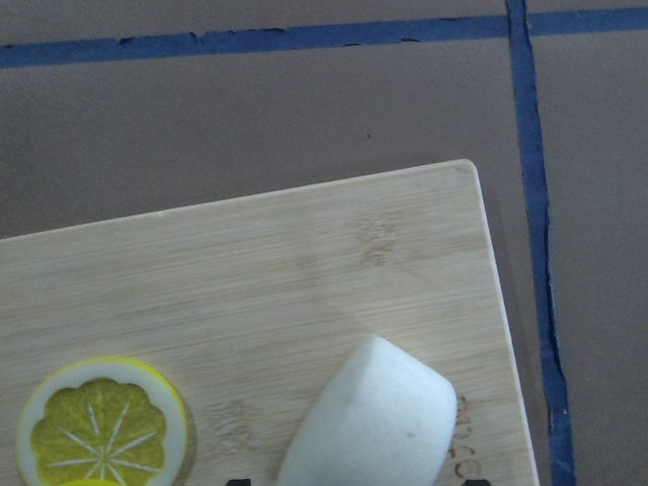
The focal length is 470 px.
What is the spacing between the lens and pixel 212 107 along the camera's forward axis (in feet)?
0.629

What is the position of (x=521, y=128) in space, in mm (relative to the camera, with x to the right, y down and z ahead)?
(81, -48, 193)

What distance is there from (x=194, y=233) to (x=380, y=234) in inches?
2.69

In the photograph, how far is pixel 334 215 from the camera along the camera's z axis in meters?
0.175

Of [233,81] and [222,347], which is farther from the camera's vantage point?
[233,81]

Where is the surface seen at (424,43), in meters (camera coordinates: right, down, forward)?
(0.042, -0.084, 0.195)

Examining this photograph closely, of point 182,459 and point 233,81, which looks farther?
point 233,81

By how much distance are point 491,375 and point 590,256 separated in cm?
6.6

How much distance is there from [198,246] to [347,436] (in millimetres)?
85

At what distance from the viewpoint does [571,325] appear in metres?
0.188

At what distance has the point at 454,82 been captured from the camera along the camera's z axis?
19.4 centimetres

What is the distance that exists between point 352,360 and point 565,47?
0.158 meters

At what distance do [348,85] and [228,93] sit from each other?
4.9 cm

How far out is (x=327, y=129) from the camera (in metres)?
0.192

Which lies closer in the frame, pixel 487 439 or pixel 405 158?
pixel 487 439

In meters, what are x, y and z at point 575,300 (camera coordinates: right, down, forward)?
(0.101, 0.022, 0.188)

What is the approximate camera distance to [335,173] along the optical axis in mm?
191

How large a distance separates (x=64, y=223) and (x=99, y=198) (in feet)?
0.055

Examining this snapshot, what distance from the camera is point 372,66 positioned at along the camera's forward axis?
194 millimetres

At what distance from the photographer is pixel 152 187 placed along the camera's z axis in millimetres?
189

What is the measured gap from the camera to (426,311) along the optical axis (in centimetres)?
17.2
